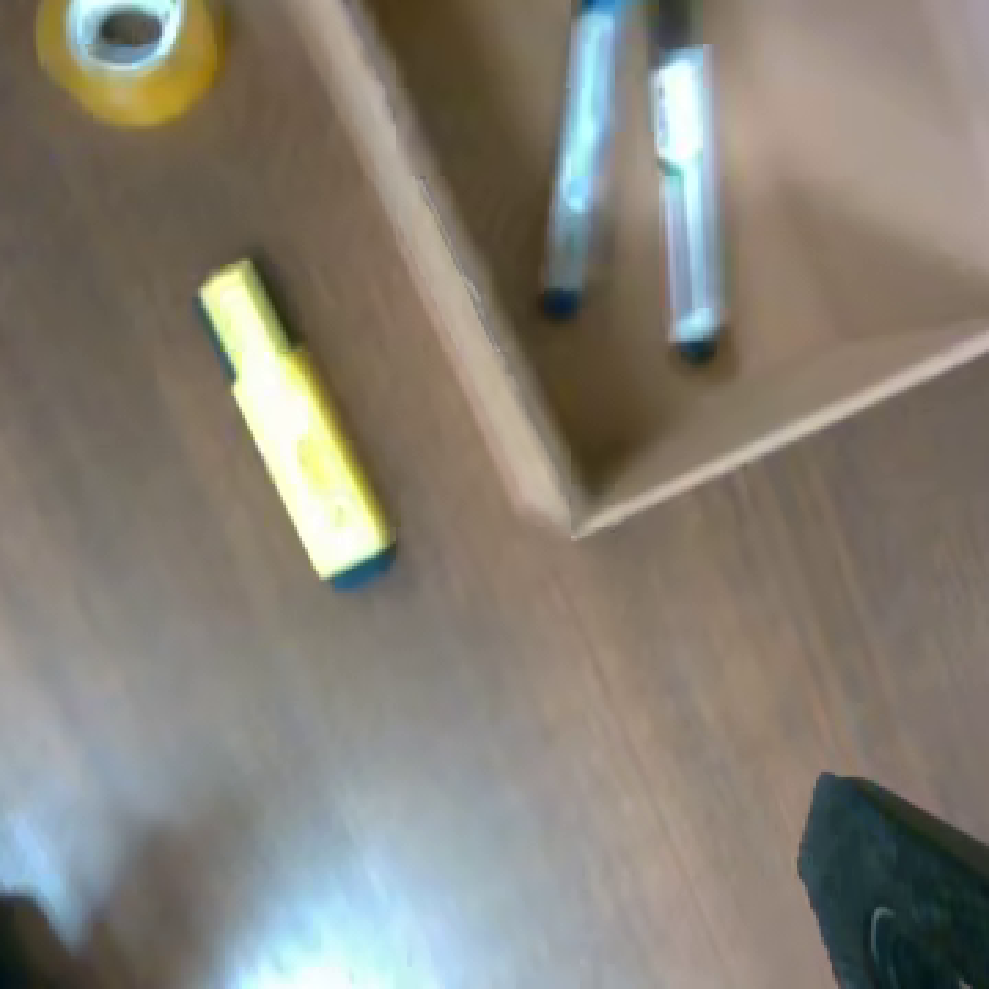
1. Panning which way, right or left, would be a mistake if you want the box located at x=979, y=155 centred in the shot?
left
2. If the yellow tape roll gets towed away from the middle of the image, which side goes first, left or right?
left
